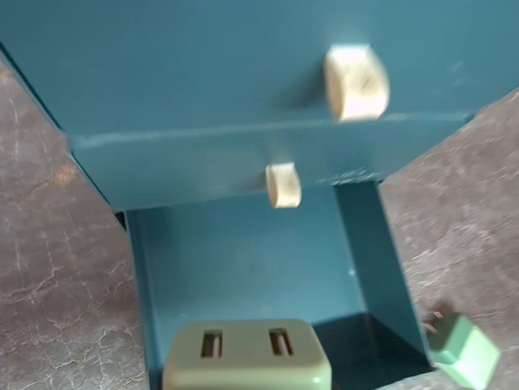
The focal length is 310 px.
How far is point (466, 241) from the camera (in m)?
0.312
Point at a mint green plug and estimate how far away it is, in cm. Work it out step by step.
Position in the image: (466, 353)
Opposite edges: (446, 372), (480, 329)
Apparent size = √((480 − 446)² + (372 − 329)²) = 55 px
Actual size ≈ 4.5 cm
Distance = focal length × actual size ÷ apparent size = 310 × 4.5 ÷ 55 = 25.4 cm
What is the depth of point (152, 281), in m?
0.243
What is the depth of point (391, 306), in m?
0.239
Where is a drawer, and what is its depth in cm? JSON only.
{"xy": [230, 259], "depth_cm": 26.2}
